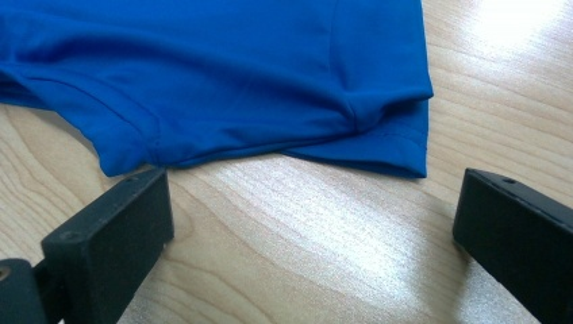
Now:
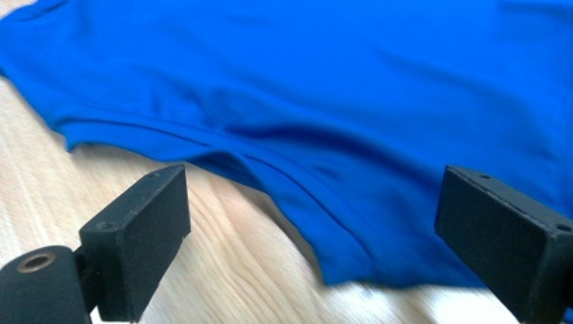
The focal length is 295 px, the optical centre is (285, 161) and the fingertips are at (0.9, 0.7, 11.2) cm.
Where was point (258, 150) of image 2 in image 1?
[50, 71]
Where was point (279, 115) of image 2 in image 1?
[67, 31]
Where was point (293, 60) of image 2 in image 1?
out of view
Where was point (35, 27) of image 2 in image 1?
out of view
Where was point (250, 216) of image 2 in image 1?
[47, 136]
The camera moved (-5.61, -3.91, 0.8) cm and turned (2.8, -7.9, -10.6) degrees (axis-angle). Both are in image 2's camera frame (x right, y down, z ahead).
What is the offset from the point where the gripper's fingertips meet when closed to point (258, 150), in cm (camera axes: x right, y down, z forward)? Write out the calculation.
In image 1: (50, 71)
Lens distortion: small
With the camera's turn undone = (50, 71) rotated by (-2.8, 7.9, 10.6) degrees = (130, 60)
Parallax in x = 130 - 258 = -128 px
Pixels from centre = 130 - 285 = -155 px
Depth = (focal length × move right - pixels from centre × move ahead) / parallax = (295 × (-5.61) - (-155) × 0.8) / (-128) = (-1654.95 - (-124)) / (-128) = -1530.95 / (-128) = 12.0 cm
Right of the camera = (x - centre x) × depth / focal length = (258 - 285) × 12.0 / 295 = -1.1 cm
Down from the camera = (y - centre y) × depth / focal length = (150 - 161) × 12.0 / 295 = -0.4 cm
Offset = (right, down, depth) - fingertips = (-1.1, -0.4, 12.0) - (0.9, 0.7, 11.2) = (-2.0, -1.1, 0.8) cm
Would the fingertips close on that exact spot? maybe
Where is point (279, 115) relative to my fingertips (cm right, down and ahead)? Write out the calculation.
In image 1: (67, 31)
Lens distortion: small
With the camera's turn undone = (67, 31) rotated by (-2.8, 7.9, 10.6) degrees = (151, 27)
Parallax in x = 151 - 279 = -128 px
Pixels from centre = 151 - 285 = -134 px
Depth = (focal length × move right - pixels from centre × move ahead) / parallax = (295 × (-5.61) - (-134) × 0.8) / (-128) = (-1654.95 - (-107.2)) / (-128) = -1547.75 / (-128) = 12.1 cm
Right of the camera = (x - centre x) × depth / focal length = (279 - 285) × 12.1 / 295 = -0.2 cm
Down from the camera = (y - centre y) × depth / focal length = (115 - 161) × 12.1 / 295 = -1.9 cm
Offset = (right, down, depth) - fingertips = (-0.2, -1.9, 12.1) - (0.9, 0.7, 11.2) = (-1.1, -2.6, 0.9) cm
Would the fingertips close on that exact spot? no
